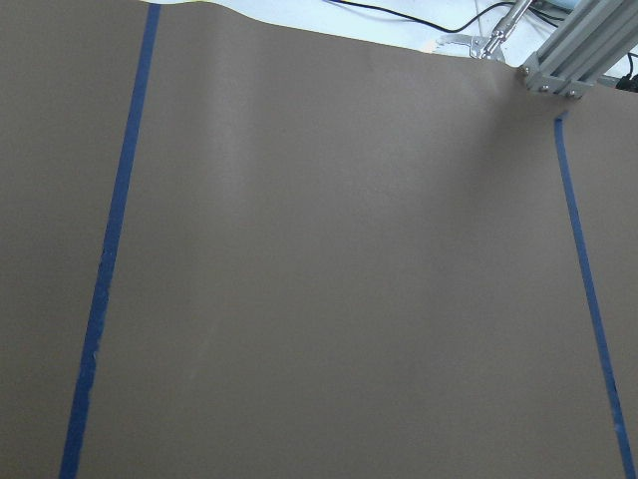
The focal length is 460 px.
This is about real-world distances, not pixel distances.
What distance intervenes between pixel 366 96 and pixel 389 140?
1.91 inches

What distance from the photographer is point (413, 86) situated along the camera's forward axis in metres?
0.444

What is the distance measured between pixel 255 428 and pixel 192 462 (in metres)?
0.043

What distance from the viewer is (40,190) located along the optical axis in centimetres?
33.0

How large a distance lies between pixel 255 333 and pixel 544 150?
13.04 inches

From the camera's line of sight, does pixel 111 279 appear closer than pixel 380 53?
Yes

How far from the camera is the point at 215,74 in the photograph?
1.307ft

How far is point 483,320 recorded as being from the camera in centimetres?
37.1

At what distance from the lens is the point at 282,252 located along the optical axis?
1.161 feet

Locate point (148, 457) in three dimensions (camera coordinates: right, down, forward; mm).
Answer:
(-106, 133, 285)

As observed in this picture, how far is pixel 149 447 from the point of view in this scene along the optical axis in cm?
28.8

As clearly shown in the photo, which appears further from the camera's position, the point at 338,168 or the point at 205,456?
the point at 338,168

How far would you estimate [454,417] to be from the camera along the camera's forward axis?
0.337 metres

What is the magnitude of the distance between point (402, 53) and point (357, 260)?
227 millimetres

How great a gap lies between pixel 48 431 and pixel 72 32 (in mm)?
309

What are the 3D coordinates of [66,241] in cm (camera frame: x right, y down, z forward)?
(-17.6, 0.0, 32.1)

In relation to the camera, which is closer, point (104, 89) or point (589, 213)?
point (104, 89)

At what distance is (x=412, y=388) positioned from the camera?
338mm

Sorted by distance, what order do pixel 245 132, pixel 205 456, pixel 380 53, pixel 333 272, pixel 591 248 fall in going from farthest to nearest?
pixel 380 53, pixel 591 248, pixel 245 132, pixel 333 272, pixel 205 456

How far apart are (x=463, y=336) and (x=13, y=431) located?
0.310 meters

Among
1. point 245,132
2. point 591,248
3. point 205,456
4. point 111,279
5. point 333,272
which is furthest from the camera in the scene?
point 591,248

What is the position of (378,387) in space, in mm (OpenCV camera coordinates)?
(42, 104, 333)

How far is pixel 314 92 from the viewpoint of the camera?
415 millimetres
